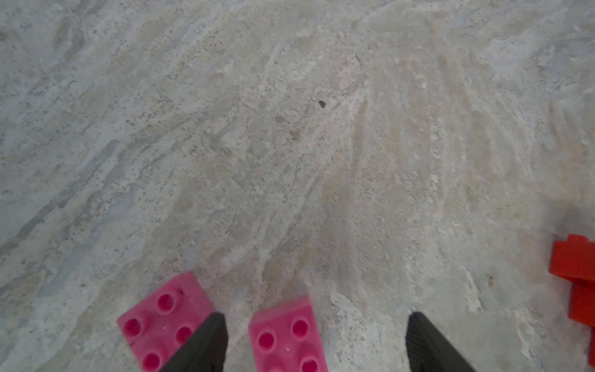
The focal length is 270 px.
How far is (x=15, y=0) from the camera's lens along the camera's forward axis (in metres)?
0.178

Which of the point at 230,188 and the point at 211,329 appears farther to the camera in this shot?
the point at 230,188

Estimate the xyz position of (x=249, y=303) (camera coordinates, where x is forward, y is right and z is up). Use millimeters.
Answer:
(155, -25, -59)

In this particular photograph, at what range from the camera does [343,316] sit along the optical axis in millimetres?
154

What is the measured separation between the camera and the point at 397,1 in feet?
0.590

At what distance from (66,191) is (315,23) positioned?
17.6cm

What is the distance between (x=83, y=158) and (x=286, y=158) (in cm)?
11.5

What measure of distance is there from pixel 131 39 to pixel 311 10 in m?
0.116

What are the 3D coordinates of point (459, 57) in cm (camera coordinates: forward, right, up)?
(17.5, 11.2, 8.3)

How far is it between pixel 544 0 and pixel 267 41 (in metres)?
0.207

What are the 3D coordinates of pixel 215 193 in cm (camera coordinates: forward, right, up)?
(16.2, -4.7, -0.3)

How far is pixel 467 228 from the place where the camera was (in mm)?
160

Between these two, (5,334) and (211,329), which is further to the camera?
(5,334)

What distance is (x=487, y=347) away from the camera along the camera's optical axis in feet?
0.497

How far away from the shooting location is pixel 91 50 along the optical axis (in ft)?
0.569

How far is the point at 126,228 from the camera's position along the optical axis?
0.525ft

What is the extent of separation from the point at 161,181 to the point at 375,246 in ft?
0.422

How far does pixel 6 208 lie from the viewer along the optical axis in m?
0.161

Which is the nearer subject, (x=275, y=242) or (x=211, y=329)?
(x=211, y=329)

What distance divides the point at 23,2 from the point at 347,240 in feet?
0.798

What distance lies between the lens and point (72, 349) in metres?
0.152
